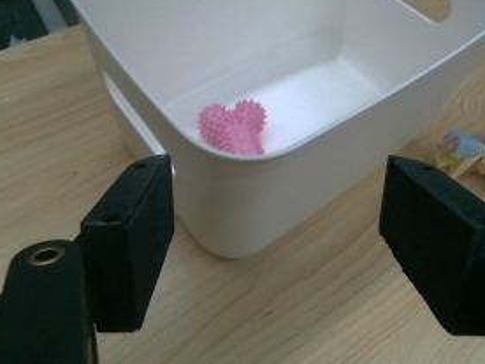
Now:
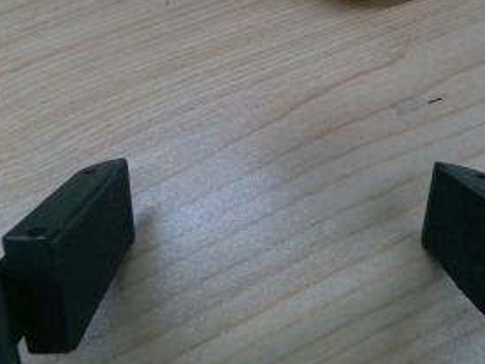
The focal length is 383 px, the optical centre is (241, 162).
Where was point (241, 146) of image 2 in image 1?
[179, 356]
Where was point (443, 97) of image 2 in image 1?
[272, 310]
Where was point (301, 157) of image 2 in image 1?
[207, 357]
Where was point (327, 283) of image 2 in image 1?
out of view
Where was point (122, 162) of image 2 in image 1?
on the gripper
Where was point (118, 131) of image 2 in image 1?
[118, 357]
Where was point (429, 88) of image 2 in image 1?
[266, 305]
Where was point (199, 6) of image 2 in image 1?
hidden
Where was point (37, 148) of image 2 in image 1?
out of view
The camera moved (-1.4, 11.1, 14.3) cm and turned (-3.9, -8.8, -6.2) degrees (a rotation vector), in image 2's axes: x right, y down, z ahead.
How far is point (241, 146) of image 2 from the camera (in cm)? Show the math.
Match in image 1: (179, 356)
Lens distortion: small
With the camera's turn undone = (179, 356) rotated by (3.9, 8.8, 6.2) degrees = (221, 317)
Parallax in y = 317 − 146 = 171 px
Pixels from centre = 317 − 162 = 155 px
Depth = (focal length × move down − pixels from centre × move ahead) ÷ parallax = (383 × 11.1 − 155 × 14.3) ÷ 171 = (4251.3 − 2216.5) ÷ 171 = 2034.8 ÷ 171 = 11.9 cm
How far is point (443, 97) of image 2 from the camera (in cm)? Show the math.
Match in image 1: (272, 310)
Lens distortion: small
With the camera's turn undone = (272, 310) rotated by (3.9, 8.8, 6.2) degrees = (316, 289)
Parallax in y = 289 − 97 = 192 px
Pixels from centre = 289 − 162 = 127 px
Depth = (focal length × move down − pixels from centre × move ahead) ÷ parallax = (383 × 11.1 − 127 × 14.3) ÷ 192 = (4251.3 − 1816.1) ÷ 192 = 2435.2 ÷ 192 = 12.7 cm
